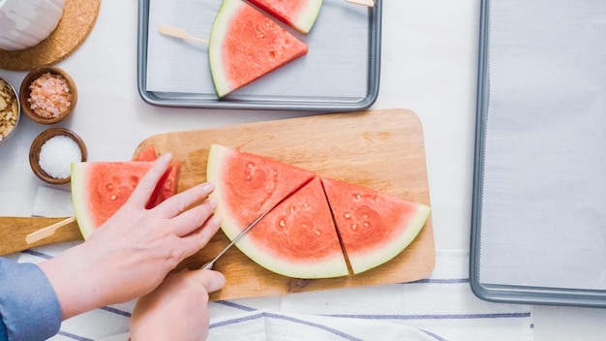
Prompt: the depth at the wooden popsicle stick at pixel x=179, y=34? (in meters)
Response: 0.903m

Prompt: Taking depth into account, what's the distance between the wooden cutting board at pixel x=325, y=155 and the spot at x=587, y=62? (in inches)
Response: 11.3in

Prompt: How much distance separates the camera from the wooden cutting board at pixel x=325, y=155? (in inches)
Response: 35.9in

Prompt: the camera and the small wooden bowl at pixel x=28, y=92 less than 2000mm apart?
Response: yes

